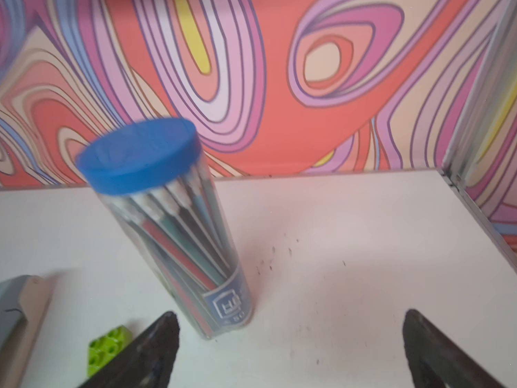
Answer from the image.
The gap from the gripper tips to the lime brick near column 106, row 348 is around 24.9 centimeters.
